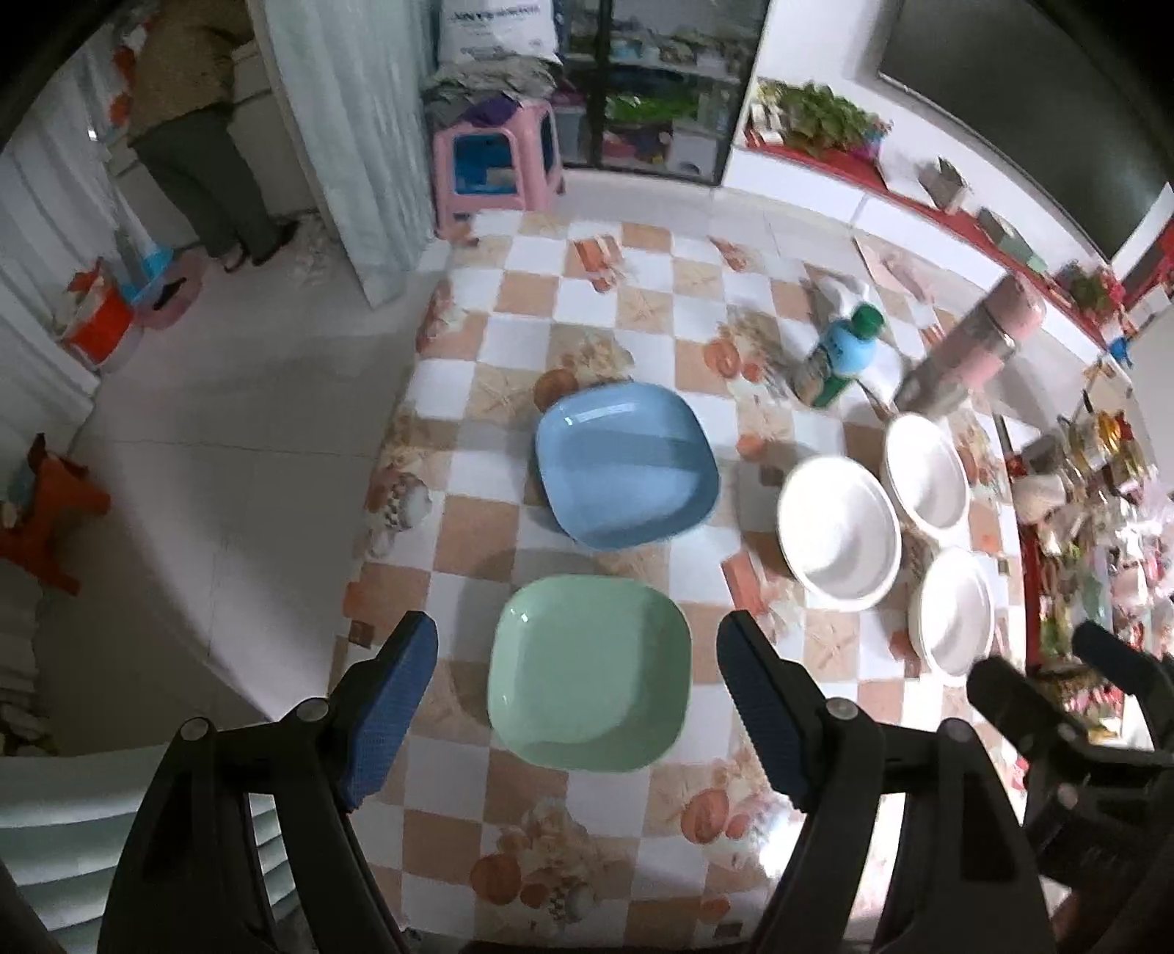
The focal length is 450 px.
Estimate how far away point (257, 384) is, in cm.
102.9
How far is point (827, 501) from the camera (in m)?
0.37
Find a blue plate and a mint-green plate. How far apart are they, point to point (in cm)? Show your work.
Blue plate: at (625, 459), depth ≈ 38.3 cm
Mint-green plate: at (593, 657), depth ≈ 32.0 cm
Difference in the image plane ≈ 15.5 cm
Depth difference = 38.3 - 32.0 = 6.3 cm
Total distance = sqrt(difference in the image plane^2 + depth difference^2) = sqrt(15.5^2 + 6.3^2) = 16.7 cm
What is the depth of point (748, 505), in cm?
37.6
